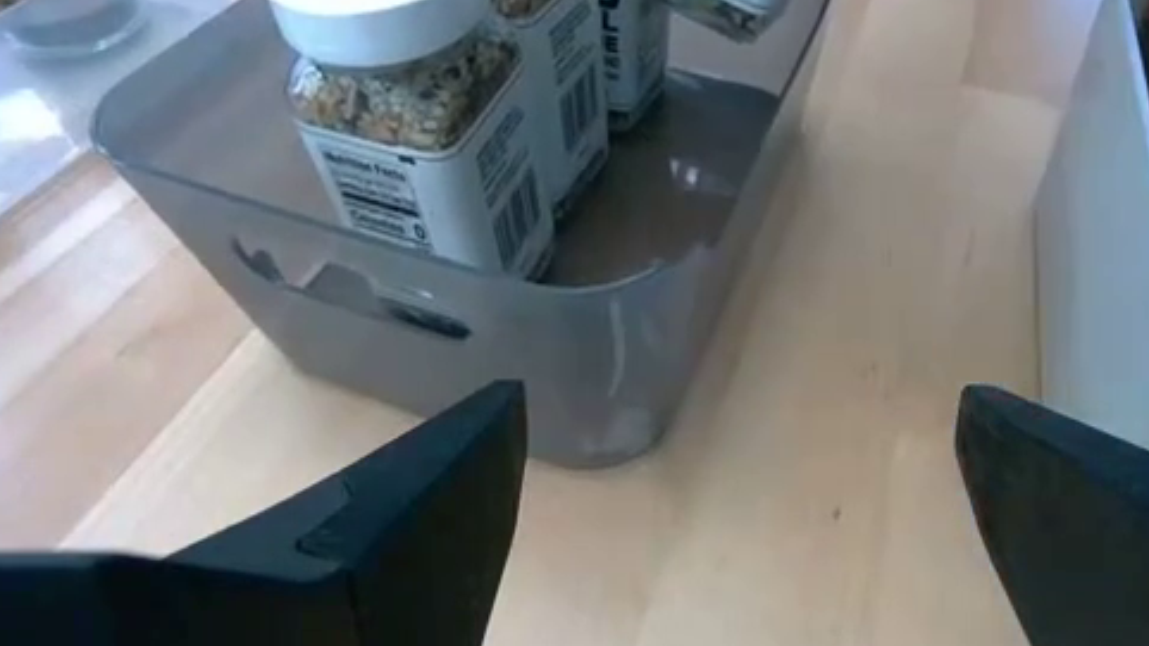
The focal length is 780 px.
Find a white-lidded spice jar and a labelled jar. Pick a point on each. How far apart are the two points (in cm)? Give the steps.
White-lidded spice jar: at (404, 89), depth ≈ 16.3 cm
Labelled jar: at (637, 82), depth ≈ 26.6 cm
Offset across the image ≈ 5.5 cm
Depth offset = 26.6 − 16.3 = 10.3 cm
Total distance = √(offset across the image² + depth offset²) = √(5.5² + 10.3²) = 11.7 cm
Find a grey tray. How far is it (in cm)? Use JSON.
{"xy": [404, 325], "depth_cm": 16.7}
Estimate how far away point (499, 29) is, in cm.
18.0
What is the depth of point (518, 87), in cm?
18.9
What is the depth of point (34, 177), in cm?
27.6
